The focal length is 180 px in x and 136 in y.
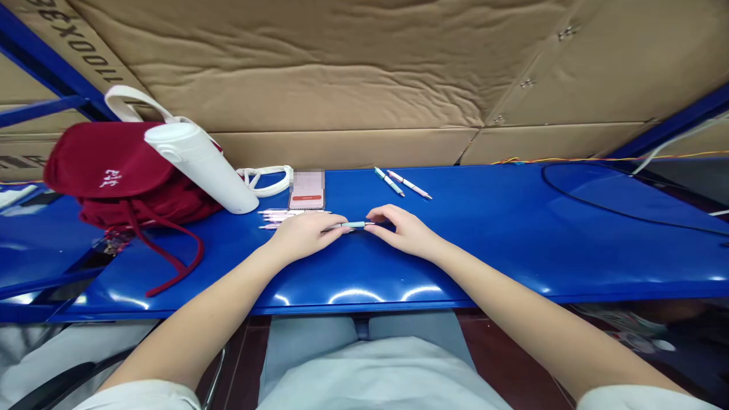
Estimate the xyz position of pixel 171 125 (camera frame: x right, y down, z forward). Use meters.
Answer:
(-0.245, -0.134, 0.201)

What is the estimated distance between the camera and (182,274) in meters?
0.248

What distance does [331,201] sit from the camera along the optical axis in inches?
15.45

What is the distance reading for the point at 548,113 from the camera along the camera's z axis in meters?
0.459

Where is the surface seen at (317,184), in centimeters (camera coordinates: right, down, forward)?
(-11.5, -6.4, 42.7)

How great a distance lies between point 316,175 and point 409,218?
0.282 m

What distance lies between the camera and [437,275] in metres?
0.297

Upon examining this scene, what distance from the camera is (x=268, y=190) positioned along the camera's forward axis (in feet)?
1.292

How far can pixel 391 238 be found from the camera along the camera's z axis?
0.277 meters

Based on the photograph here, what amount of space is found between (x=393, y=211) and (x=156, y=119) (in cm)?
50.6

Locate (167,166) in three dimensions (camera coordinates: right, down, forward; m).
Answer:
(-0.296, -0.078, 0.236)

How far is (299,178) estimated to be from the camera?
438 mm

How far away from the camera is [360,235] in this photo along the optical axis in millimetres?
315

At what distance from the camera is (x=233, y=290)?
19.4cm

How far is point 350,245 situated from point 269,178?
338 mm
